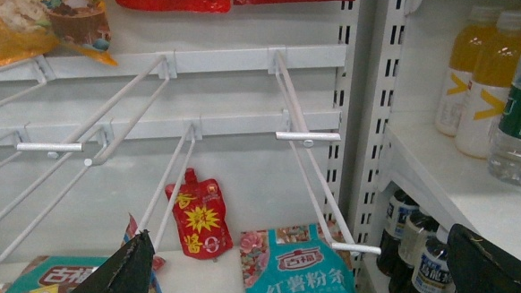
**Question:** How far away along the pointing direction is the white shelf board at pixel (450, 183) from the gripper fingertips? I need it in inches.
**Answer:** The white shelf board at pixel (450, 183) is 11.5 inches ahead.

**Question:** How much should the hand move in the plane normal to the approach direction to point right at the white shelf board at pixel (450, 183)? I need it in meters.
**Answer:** To line the gripper up with the white shelf board at pixel (450, 183) in its own frame, it should move 0.220 meters to the right and 0.170 meters down.

